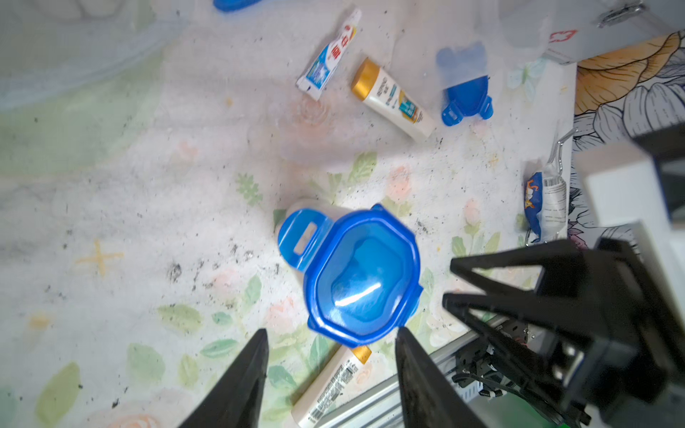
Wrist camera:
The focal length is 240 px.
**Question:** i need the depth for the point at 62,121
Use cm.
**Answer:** approx. 19.5 cm

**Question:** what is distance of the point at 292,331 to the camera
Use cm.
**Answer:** approx. 30.0 cm

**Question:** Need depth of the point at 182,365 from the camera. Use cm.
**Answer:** approx. 25.3 cm

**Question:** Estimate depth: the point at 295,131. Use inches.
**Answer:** approx. 10.7 in

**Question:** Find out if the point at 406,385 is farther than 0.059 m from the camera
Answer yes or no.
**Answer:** yes

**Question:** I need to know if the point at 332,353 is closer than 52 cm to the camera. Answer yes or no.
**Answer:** yes

